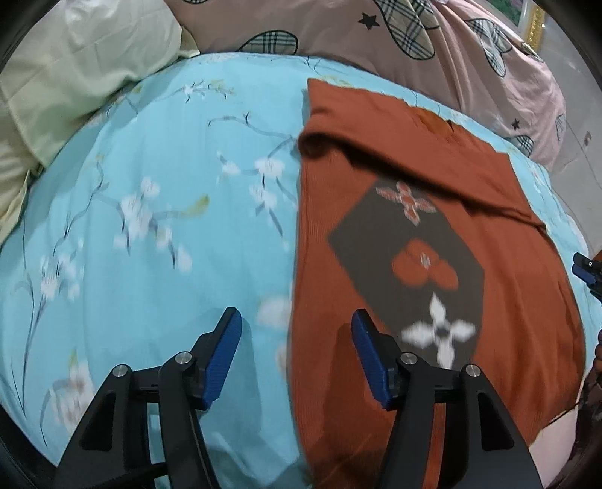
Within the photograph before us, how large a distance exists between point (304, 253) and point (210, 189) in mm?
94

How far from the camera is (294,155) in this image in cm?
21.6

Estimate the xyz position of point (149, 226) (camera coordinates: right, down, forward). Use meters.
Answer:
(-0.103, -0.019, 0.141)

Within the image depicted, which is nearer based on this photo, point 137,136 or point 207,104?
point 137,136

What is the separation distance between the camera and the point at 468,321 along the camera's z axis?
0.457 ft

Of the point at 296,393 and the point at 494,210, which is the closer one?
the point at 296,393

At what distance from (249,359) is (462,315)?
0.16 meters

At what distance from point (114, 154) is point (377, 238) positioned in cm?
27.0

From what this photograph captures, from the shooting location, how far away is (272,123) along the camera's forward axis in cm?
24.5

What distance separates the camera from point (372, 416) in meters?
0.10

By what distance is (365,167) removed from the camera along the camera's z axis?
21.5 centimetres

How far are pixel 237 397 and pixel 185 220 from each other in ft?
0.39

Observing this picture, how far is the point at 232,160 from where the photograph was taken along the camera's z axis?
0.20 meters

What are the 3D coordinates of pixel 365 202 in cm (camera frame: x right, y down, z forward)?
(5.8, -4.3, 18.7)

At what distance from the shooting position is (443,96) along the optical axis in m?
0.41

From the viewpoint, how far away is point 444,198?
0.23 meters

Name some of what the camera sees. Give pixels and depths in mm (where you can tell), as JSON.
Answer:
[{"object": "orange sweater", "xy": [395, 158], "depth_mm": 203}, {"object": "pale green pillow", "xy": [75, 64]}, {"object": "light blue flowered sheet", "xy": [158, 158], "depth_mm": 182}]

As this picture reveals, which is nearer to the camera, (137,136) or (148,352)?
(148,352)
